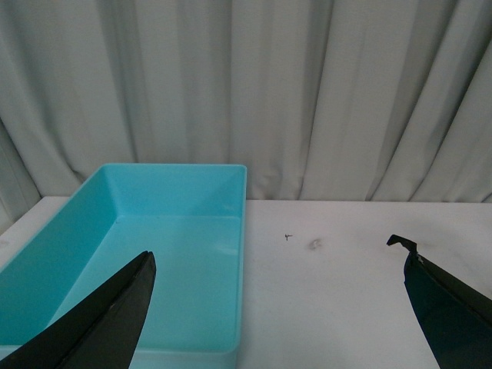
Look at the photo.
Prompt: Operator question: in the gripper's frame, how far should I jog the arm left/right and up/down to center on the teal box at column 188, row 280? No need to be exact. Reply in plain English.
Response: You'd move 9 cm left and 25 cm down.

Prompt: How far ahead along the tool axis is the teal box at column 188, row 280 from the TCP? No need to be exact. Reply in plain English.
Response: 23 cm in the pointing direction.

